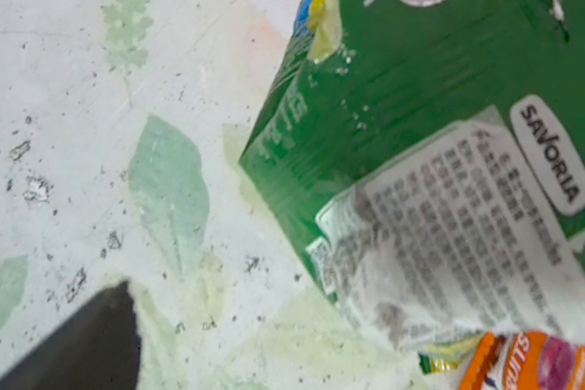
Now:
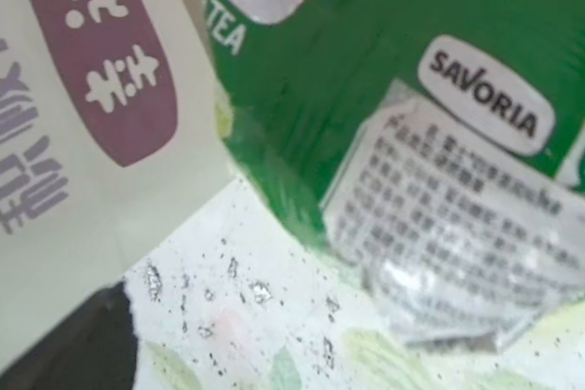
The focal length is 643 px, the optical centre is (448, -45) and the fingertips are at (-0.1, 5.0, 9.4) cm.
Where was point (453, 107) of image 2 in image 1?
[526, 150]
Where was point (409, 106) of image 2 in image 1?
[495, 131]
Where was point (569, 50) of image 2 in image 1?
out of view
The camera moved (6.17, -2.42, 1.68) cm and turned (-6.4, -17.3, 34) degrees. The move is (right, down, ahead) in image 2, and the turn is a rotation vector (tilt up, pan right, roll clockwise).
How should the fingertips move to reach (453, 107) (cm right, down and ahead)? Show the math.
Match in image 1: (526, 150)
Lens distortion: small
Without the rotation = (526, 150) rotated by (6.4, 17.3, -34) degrees = (809, -48)
Parallax in x = 809 - 453 = 356 px
Pixels from centre = 809 - 448 = 361 px
Depth = (focal length × move right - pixels from centre × move ahead) / parallax = (643 × 6.17 - 361 × 1.68) / 356 = (3967.31 - 606.48) / 356 = 3360.83 / 356 = 9.4 cm
Right of the camera = (x - centre x) × depth / focal length = (453 - 448) × 9.4 / 643 = 0.1 cm
Down from the camera = (y - centre y) × depth / focal length = (107 - (-45)) × 9.4 / 643 = 2.2 cm
From the fingertips = (right, down, depth) - fingertips = (0.1, 2.2, 9.4) - (-0.1, 5.0, 9.4) = (0.2, -2.8, 0.0) cm
Between the fingers? no
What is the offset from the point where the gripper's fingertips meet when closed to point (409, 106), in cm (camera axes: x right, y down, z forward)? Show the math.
Match in image 1: (495, 131)
Lens distortion: small
Without the rotation = (495, 131) rotated by (6.4, 17.3, -34) degrees = (765, -47)
Parallax in x = 765 - 409 = 356 px
Pixels from centre = 765 - 448 = 317 px
Depth = (focal length × move right - pixels from centre × move ahead) / parallax = (643 × 6.17 - 317 × 1.68) / 356 = (3967.31 - 532.56) / 356 = 3434.75 / 356 = 9.6 cm
Right of the camera ≈ -0.6 cm
Down from the camera ≈ 2.1 cm
From the fingertips = (right, down, depth) - fingertips = (-0.6, 2.1, 9.6) - (-0.1, 5.0, 9.4) = (-0.5, -2.9, 0.2) cm
Between the fingers? no
